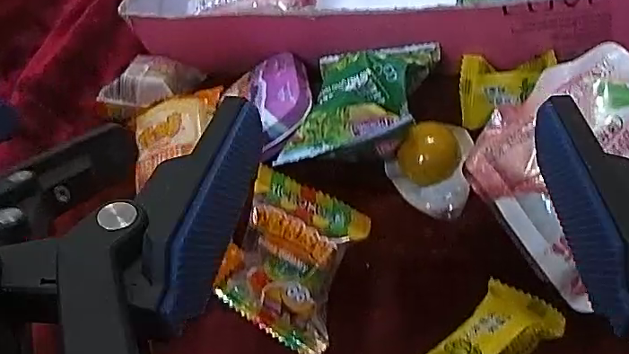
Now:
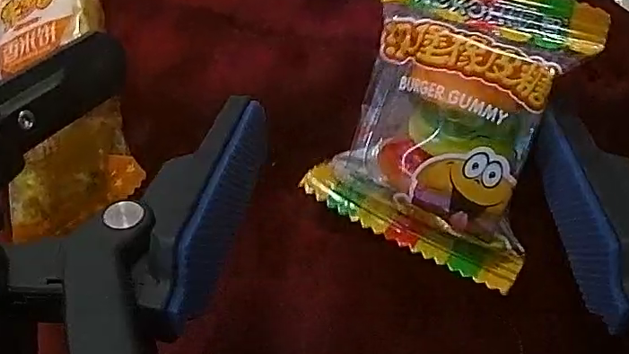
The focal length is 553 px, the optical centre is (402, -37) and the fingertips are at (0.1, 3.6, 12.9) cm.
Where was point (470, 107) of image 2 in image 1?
[289, 260]
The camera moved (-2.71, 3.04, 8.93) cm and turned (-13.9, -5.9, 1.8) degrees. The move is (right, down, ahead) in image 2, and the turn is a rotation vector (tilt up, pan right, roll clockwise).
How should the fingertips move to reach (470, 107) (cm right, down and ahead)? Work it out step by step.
In image 1: (289, 260)
Lens distortion: too large to triangulate
Estimated depth ≈ 10.0 cm
Right of the camera = (x - centre x) · depth / focal length = (470 - 402) · 10.0 / 553 = 1.2 cm
Down from the camera = (y - centre y) · depth / focal length = (107 - (-37)) · 10.0 / 553 = 2.6 cm
From the fingertips = (right, down, depth) - fingertips = (1.2, 2.6, 10.0) - (0.1, 3.6, 12.9) = (1.1, -1.0, -2.9) cm
Would closing now pinch that exact spot? maybe
